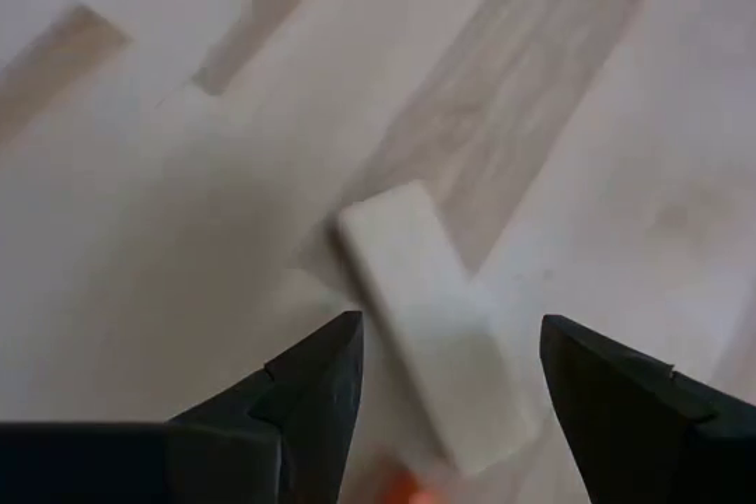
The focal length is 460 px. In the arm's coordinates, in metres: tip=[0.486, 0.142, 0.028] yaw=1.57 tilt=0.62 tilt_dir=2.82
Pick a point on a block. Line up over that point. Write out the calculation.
Block: pixel (430, 329)
Where the gripper would land: (434, 337)
Gap right in the picture: about -0.001 m
Gap up in the picture: about 0.002 m
Picture right, in the arm's axes = (cos(yaw), sin(yaw)) = (cos(1.57), sin(1.57)) = (0.001, 1.000)
Picture up, in the arm's axes = (-sin(yaw), cos(yaw)) = (-1.000, 0.001)
Move = gap right * picture right + gap up * picture up = -0.001 * (0.001, 1.000) + 0.002 * (-1.000, 0.001) = (-0.002, -0.001) m
Goal = tip + move = (0.486, 0.142) + (-0.002, -0.001) = (0.484, 0.141) m
Length of the move = sqrt((-0.002)^2 + (-0.001)^2) = 0.002 m
Lined up to begin with (within 0.02 m)? 0.002 < 0.02, so yes
